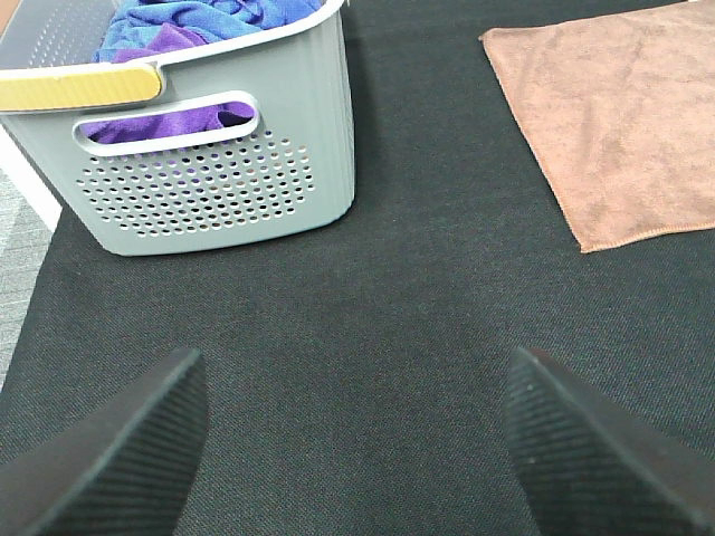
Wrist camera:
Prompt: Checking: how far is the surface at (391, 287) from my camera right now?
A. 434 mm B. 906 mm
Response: A

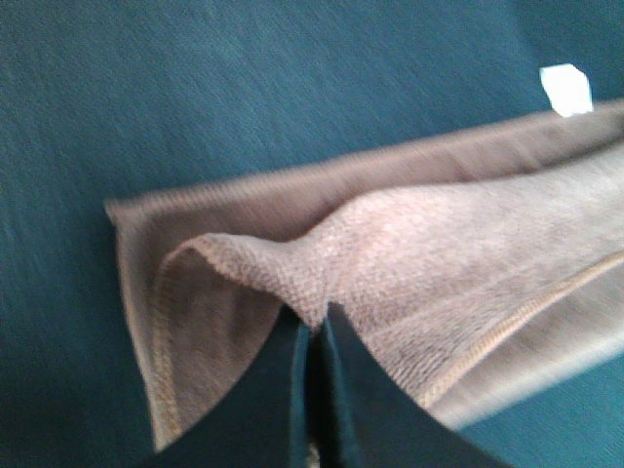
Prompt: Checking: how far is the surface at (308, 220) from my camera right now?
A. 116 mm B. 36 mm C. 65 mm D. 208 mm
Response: D

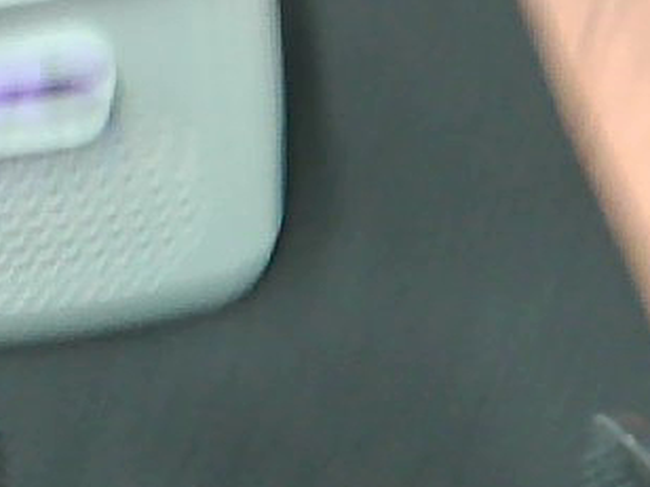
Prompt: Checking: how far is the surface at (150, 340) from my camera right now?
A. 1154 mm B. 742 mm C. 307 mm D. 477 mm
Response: D

